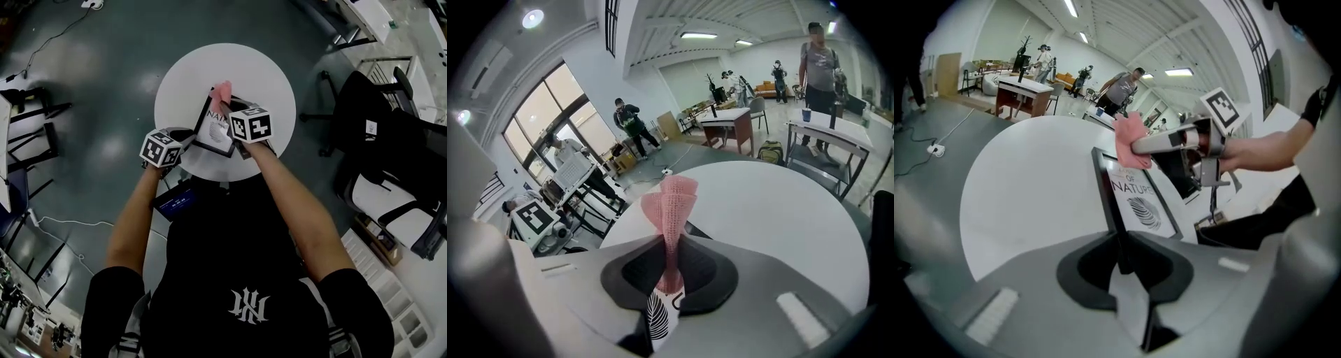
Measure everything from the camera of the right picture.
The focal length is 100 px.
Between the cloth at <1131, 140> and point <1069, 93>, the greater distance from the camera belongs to point <1069, 93>.
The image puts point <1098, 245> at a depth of 7.4 cm.
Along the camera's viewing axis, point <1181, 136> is 14.4 cm out.
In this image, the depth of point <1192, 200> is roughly 113.6 cm.
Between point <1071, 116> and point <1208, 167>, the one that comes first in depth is point <1208, 167>.
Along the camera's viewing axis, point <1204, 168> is 14.6 cm out.
